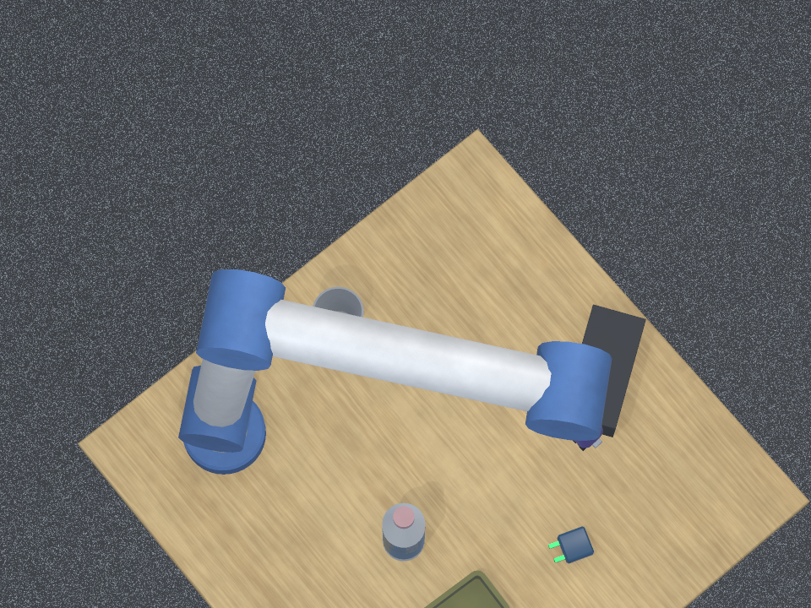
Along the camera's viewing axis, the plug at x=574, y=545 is 381 cm out.
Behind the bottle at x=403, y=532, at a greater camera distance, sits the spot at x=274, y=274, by 108 cm.
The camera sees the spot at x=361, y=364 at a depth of 322 cm.
